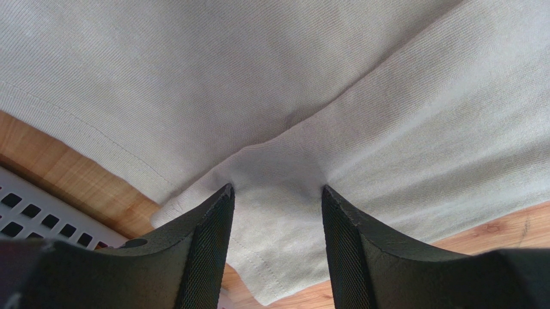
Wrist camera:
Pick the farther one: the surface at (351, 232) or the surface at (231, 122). surface at (231, 122)
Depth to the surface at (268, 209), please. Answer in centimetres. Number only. 16.1
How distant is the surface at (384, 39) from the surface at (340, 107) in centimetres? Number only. 3.0
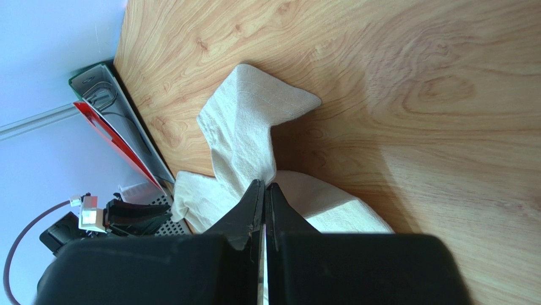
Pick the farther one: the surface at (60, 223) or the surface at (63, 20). surface at (60, 223)
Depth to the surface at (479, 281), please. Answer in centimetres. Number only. 11.6
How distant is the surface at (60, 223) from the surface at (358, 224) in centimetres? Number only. 63.0
